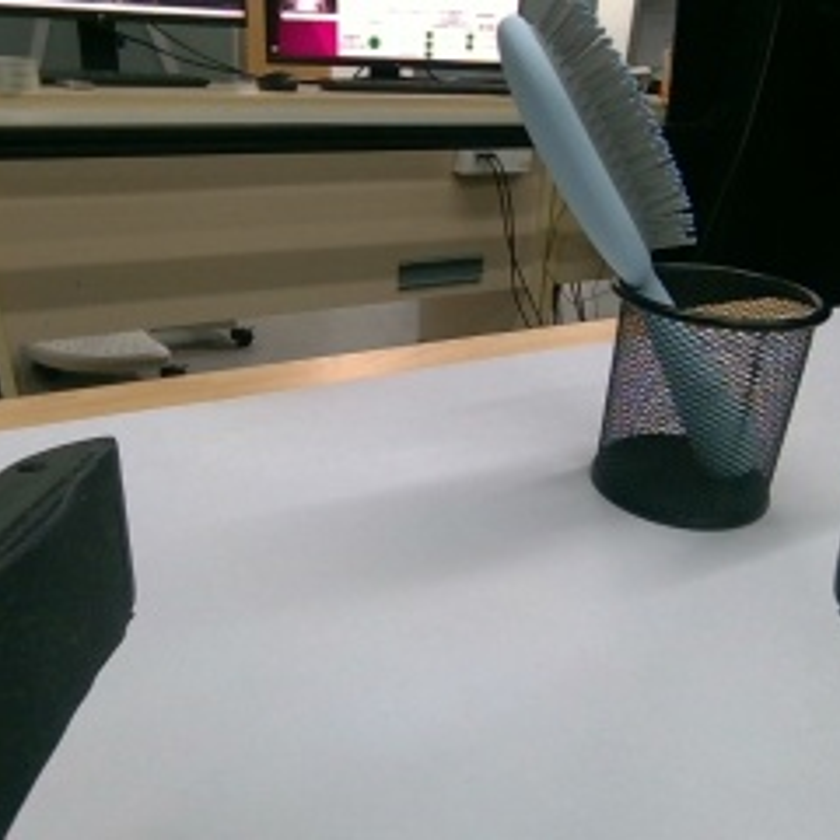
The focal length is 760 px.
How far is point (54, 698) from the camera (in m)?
0.075
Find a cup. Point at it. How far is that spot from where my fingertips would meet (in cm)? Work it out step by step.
Where the fingertips would meet: pixel (465, 469), depth ≈ 11.4 cm
Cup: pixel (712, 351), depth ≈ 30.0 cm
Ahead = object depth - fingertip depth = 30.0 - 11.4 = 18.6 cm
Right of the fingertips ≈ 11.4 cm
Down from the fingertips ≈ -3.4 cm
Straight-line distance = √(ahead² + right² + down²) = √(18.6² + 11.4² + (-3.4)²) = 22.1 cm
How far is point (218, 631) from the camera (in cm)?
26.6
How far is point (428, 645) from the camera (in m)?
0.263
